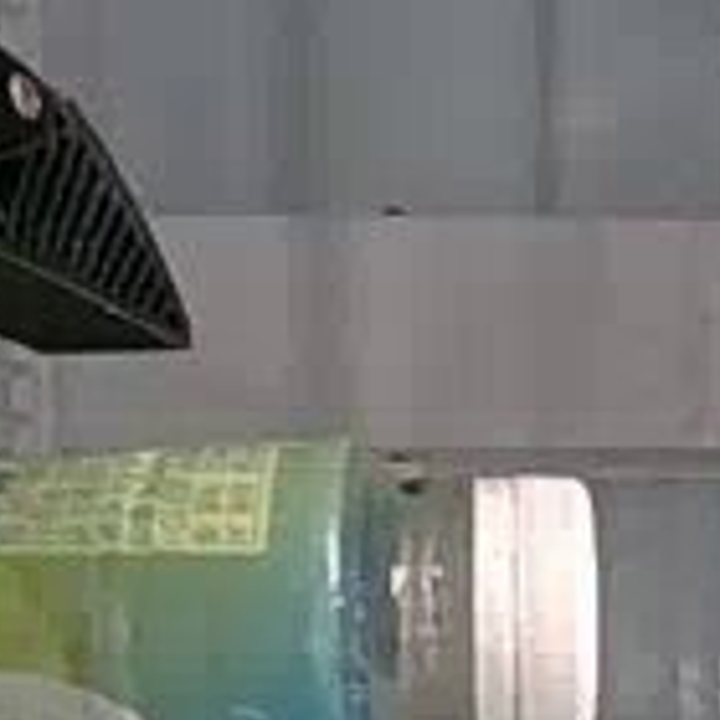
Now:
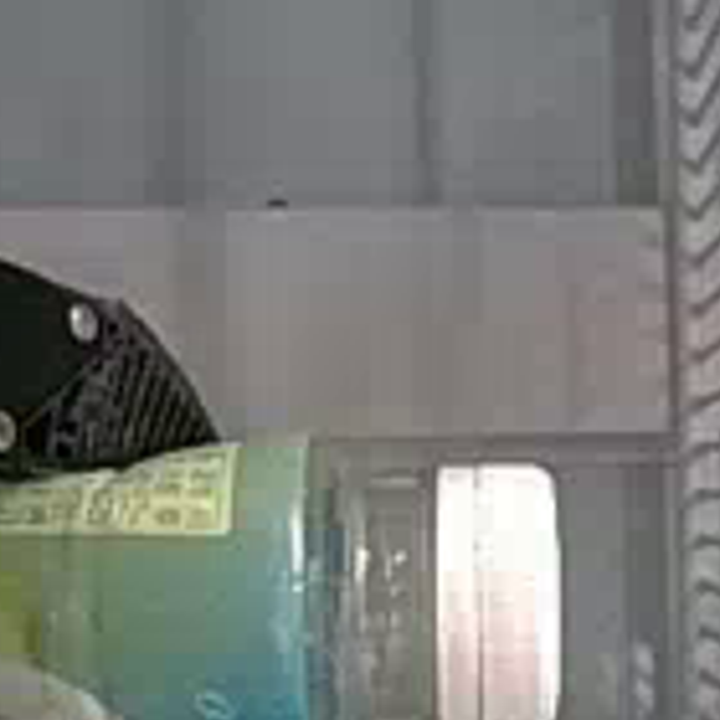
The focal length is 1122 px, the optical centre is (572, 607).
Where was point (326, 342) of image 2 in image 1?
[441, 350]
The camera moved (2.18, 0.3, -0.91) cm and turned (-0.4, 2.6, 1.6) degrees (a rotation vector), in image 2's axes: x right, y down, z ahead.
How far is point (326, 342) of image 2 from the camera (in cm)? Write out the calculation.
In image 1: (441, 350)
Lens distortion: small
Corrected for the turn = (441, 350) rotated by (0.4, -2.6, -1.6) degrees = (382, 345)
Shift in x = 382 - 326 = 56 px
Pixels from centre = 382 - 572 = -190 px
Depth = (focal length * move right - pixels from centre * move ahead) / shift = (1122 * 2.18 - (-190) * (-0.91)) / 56 = (2445.96 - 172.9) / 56 = 2273.06 / 56 = 40.6 cm
